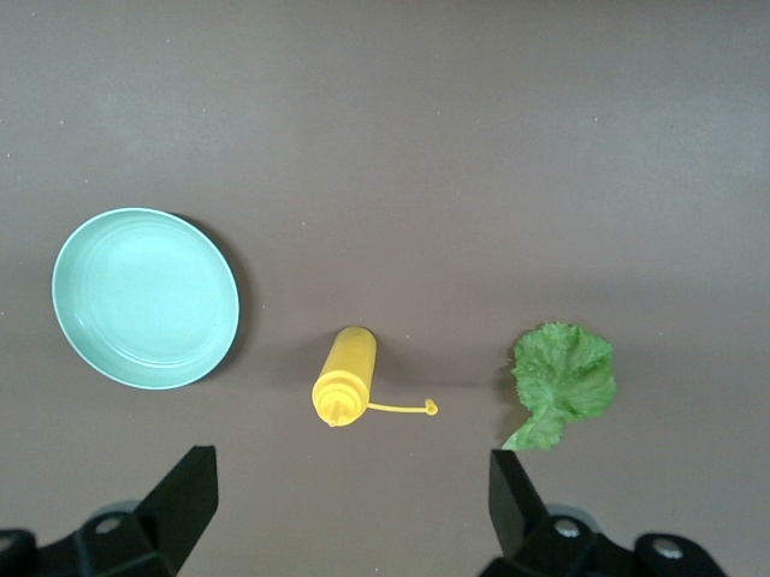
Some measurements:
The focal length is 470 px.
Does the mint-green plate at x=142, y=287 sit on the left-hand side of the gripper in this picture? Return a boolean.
True
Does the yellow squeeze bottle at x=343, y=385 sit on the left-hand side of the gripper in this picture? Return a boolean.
True
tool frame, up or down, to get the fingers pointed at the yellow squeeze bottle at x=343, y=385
down
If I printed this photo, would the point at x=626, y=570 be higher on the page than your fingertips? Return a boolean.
False
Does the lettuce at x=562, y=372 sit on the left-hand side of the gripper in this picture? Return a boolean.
False
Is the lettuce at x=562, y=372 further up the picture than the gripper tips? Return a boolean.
True
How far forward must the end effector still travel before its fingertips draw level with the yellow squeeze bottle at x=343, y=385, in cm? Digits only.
20.8
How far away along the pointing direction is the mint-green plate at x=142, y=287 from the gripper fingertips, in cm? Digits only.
34.7
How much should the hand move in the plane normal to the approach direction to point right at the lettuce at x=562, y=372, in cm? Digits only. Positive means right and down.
(20.8, 7.2)
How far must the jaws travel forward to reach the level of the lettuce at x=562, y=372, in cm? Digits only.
34.4
